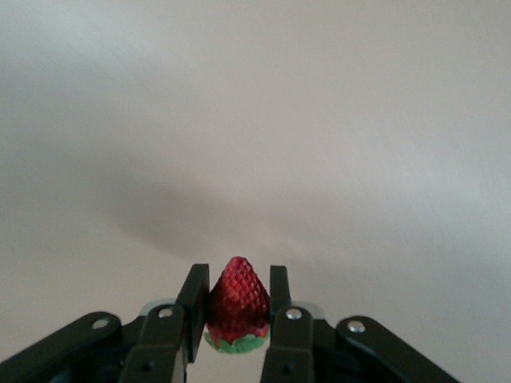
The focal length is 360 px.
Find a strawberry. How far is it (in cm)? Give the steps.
Position in the image: (238, 299)
Edge pixels: (236, 352), (239, 257)
Size in the image = √((239 − 236)² + (352 − 257)²) = 95 px
Physical size ≈ 3.7 cm
Depth = focal length × physical size ÷ size in the image = 360 × 3.7 ÷ 95 = 14.0 cm
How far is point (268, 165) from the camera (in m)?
0.239
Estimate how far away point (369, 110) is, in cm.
23.7
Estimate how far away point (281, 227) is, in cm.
24.3
